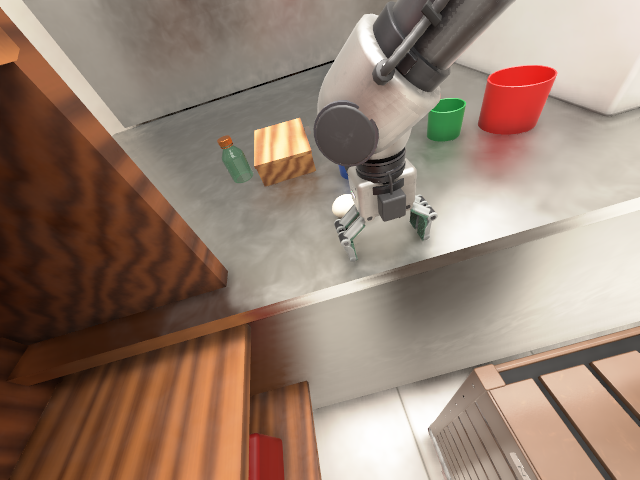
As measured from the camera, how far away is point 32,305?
39.1 centimetres

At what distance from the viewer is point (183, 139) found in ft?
3.428

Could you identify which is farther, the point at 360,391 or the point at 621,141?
the point at 360,391

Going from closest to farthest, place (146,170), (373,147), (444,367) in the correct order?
1. (373,147)
2. (146,170)
3. (444,367)

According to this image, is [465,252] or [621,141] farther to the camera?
[621,141]

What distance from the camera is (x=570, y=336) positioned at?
1.026m

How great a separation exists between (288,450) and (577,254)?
2.849 feet

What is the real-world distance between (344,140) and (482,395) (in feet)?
1.348

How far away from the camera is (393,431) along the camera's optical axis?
99.7cm

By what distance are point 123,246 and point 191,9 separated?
4.543 feet

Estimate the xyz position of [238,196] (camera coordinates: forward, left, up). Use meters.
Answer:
(0.641, 0.212, 0.113)

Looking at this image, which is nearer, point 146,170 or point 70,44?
point 146,170

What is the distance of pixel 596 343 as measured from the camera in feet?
1.153

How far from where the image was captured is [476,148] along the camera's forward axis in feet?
1.797

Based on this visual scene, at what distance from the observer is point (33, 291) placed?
371mm

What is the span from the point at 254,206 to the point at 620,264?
91.2 cm

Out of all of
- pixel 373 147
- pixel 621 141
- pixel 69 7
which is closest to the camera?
pixel 373 147

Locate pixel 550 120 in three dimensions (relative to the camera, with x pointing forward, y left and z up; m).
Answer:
(0.554, -0.517, 0.268)

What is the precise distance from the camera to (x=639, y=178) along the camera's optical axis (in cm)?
39.9

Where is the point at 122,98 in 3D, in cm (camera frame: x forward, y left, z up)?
(133.3, 106.6, 76.4)

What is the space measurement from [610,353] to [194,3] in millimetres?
1774

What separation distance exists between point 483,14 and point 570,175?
1.528 ft

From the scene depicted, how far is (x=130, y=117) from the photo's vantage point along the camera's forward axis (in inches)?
55.11
